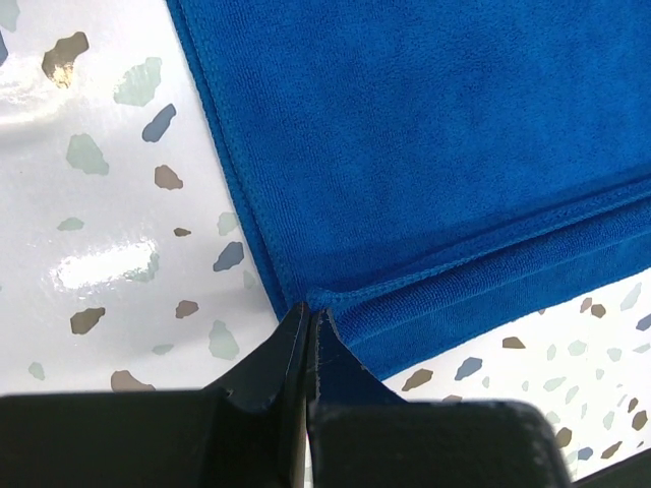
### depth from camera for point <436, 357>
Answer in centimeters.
21.6 cm.

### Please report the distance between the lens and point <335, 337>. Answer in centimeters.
10.9 cm.

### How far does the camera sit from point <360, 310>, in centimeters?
17.4 cm.

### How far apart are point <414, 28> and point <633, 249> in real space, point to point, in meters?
0.172 m.

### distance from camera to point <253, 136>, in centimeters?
15.3 cm.

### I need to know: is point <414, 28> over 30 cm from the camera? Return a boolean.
False

